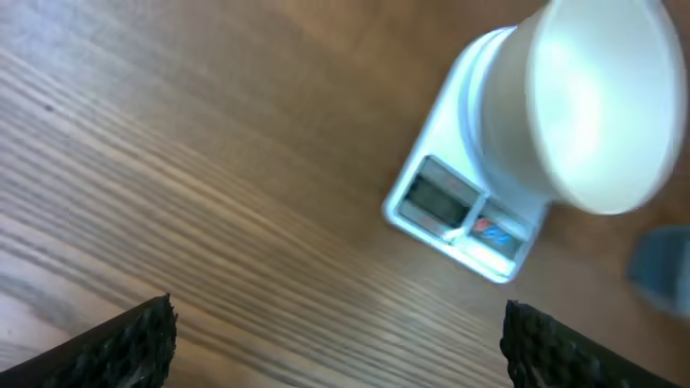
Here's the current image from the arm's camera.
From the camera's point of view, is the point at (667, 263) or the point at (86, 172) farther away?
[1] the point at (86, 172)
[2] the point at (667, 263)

2

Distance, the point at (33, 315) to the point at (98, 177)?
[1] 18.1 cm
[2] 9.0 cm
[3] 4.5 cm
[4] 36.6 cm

2

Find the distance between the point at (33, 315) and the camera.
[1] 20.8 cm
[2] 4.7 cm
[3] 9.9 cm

1

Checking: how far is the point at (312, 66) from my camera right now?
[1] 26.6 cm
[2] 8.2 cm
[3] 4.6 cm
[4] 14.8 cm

1

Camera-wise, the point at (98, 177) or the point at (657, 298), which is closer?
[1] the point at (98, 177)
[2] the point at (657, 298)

1

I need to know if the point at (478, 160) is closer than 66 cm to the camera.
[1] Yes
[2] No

1

